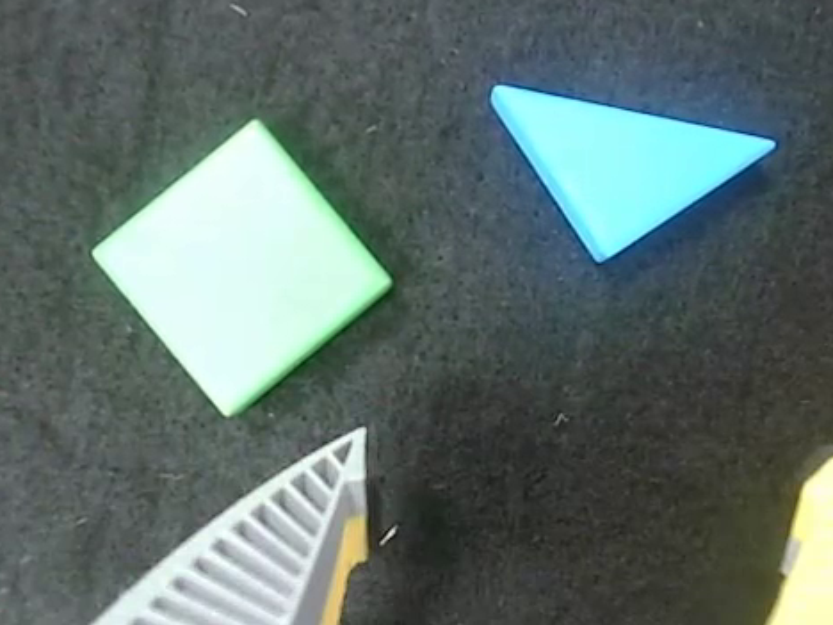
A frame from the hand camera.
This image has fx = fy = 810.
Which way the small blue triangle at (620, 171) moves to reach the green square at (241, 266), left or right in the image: left.
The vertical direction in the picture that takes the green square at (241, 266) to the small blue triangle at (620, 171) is up.
